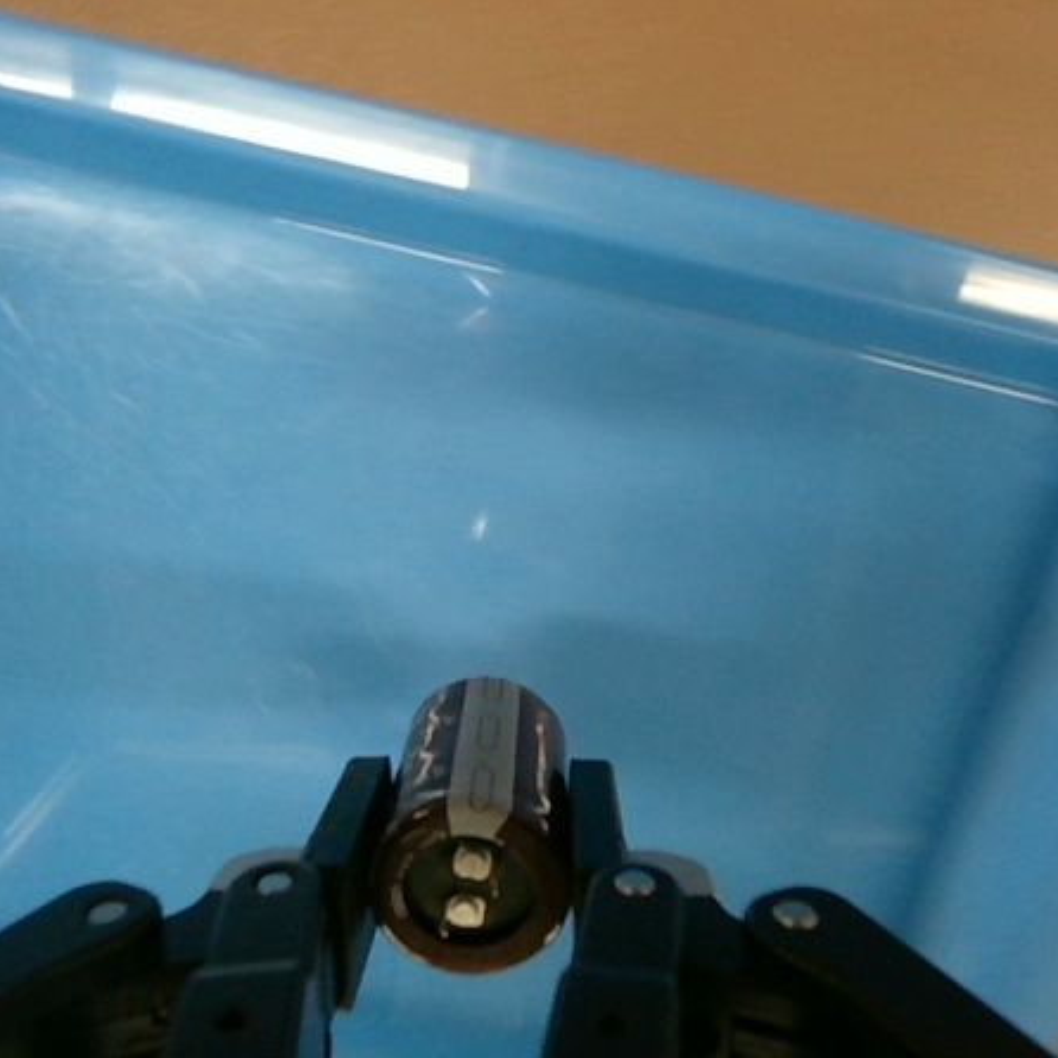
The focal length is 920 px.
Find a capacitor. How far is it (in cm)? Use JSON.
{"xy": [470, 881], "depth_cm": 13.3}
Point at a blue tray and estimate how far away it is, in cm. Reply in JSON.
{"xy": [224, 411], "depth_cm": 20.3}
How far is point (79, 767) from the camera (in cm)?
22.5
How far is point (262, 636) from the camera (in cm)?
21.7
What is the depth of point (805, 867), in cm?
23.4
